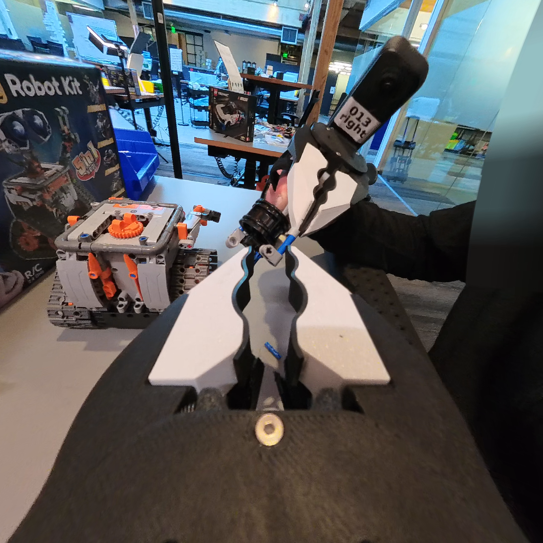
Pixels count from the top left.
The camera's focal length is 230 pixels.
I need to know which is nearer the camera, the spot at pixel [0, 131] or the spot at pixel [165, 121]. Return JSON.

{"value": "spot at pixel [0, 131]"}

What's the camera-distance offset of the spot at pixel [448, 3] beyond the spot at pixel [357, 406] (cm)? Return JSON.

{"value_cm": 277.8}

what depth is the spot at pixel [338, 172] at
I need it in cm. Return JSON.

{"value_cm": 21.1}

I need the depth offset of the spot at pixel [420, 167] relative to the spot at pixel [3, 392], please. I need it in cm. Return JSON.

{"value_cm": 347.8}

If you measured straight from the spot at pixel [357, 406] to the spot at pixel [420, 167] with a ruler, what would you get (cm)? Return JSON.

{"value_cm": 465.9}

Give me the direct distance from the spot at pixel [165, 121] to the spot at pixel [338, 172]. I need it in cm. Return JSON.

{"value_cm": 462.7}

